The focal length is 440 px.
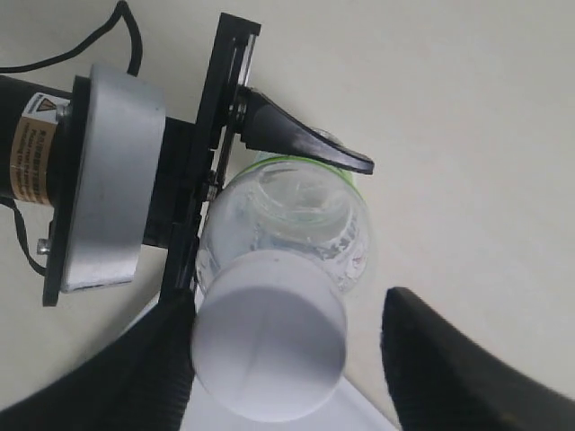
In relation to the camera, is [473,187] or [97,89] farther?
[473,187]

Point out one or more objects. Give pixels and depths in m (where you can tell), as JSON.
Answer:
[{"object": "white tray", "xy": [364, 417], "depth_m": 0.300}, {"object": "silver housing", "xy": [103, 180], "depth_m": 0.128}, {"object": "small ribbed white plastic cap", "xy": [270, 345], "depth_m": 0.093}, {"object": "clear bottle", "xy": [350, 237]}]

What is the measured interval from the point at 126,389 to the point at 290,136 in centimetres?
12.9

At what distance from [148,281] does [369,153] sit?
19.2 cm

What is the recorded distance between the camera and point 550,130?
323 millimetres

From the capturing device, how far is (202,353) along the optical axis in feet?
0.31

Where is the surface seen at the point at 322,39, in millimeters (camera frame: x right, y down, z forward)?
(28, -122, 347)

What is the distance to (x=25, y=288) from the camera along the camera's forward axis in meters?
0.34

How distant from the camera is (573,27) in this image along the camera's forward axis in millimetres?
333

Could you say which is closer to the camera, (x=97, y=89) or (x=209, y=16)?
(x=97, y=89)

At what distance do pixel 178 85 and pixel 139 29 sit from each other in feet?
0.18

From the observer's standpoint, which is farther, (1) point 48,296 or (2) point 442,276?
(2) point 442,276

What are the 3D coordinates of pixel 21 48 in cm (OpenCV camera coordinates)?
(-21.6, -12.1, 36.5)

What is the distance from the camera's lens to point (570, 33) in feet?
1.09

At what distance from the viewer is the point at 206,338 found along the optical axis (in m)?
0.09

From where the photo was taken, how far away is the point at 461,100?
33.3 cm

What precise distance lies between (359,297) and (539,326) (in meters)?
0.12

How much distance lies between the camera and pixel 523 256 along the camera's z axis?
0.31 meters
